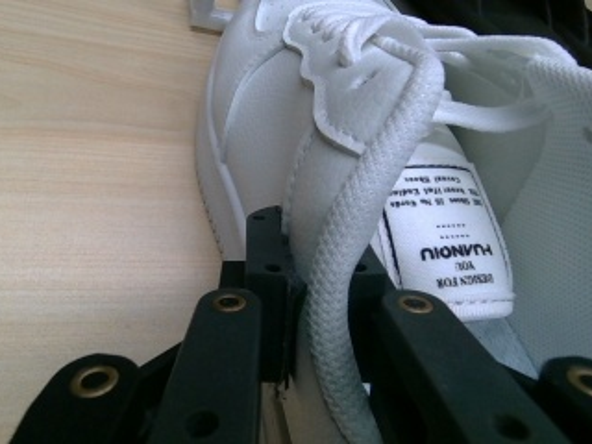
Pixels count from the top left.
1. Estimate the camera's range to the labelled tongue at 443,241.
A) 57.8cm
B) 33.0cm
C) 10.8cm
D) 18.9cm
C)
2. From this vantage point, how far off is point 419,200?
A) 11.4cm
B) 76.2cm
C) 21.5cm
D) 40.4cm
A)
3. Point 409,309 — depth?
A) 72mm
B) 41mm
A)
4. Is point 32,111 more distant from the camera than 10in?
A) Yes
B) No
B)
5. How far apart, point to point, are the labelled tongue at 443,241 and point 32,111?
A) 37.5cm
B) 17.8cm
B)
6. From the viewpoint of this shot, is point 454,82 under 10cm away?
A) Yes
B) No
B)
